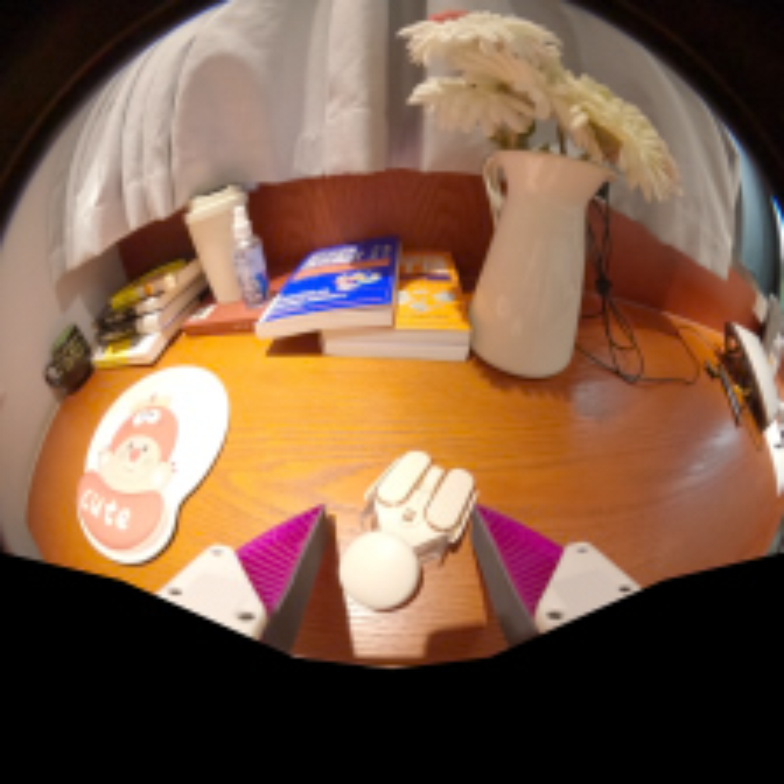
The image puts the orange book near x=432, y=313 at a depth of 306 millimeters.
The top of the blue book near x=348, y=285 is 64 millimeters above the table.
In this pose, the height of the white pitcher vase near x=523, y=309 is 209 millimeters.
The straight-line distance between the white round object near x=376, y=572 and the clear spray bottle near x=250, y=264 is 341 millimeters.
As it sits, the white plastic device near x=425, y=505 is 33 millimeters tall.
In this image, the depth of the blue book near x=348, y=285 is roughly 316 millimeters.
